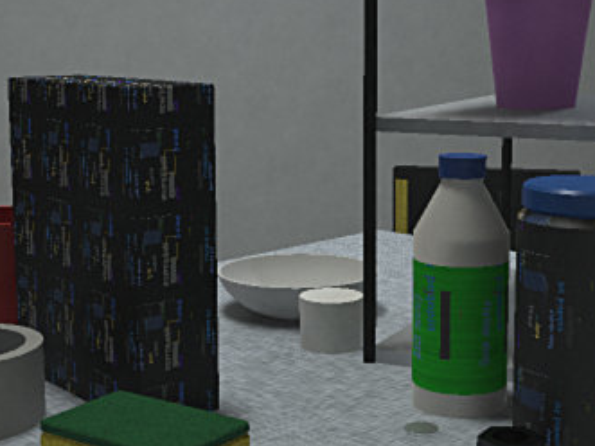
Prompt: Now determine: the bottle at [461, 295] or the cylinder at [331, 321], which is farther from the camera? Use a full sentence.
Response: Between the bottle at [461, 295] and the cylinder at [331, 321], the object deeper in the scene is the cylinder.

Prompt: Who's farther from the camera here, the surface at [239, 290] or the surface at [565, 259]? Use a full sentence.
Response: From the camera's viewpoint, the farther of the surface at [239, 290] and the surface at [565, 259] is the surface at [239, 290].

Prompt: how far away is the surface at [579, 380] from the bottle at [461, 295]
Use a full sentence.
Response: The distance separating the bottle at [461, 295] and the surface at [579, 380] is roughly 3.7 in.

Prompt: From where this photo was taken, how far away is the surface at [205, 204]? Use a full sentence.
Response: Seen from the camera, the surface at [205, 204] lies at a depth of 27.7 in.

Prompt: Quick one: depth of the surface at [563, 218]? Use a full sentence.
Response: From where the picture was taken, the surface at [563, 218] is about 24.7 in away.

